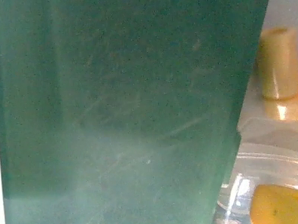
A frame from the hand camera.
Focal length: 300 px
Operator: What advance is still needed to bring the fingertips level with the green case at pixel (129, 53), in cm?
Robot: Estimated 0.6 centimeters.
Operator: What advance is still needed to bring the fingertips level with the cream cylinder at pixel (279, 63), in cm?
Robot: Estimated 1.3 centimeters.
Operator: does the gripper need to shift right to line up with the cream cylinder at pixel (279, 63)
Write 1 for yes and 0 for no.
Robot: 1
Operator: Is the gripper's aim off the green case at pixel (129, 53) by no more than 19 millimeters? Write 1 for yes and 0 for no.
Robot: 0
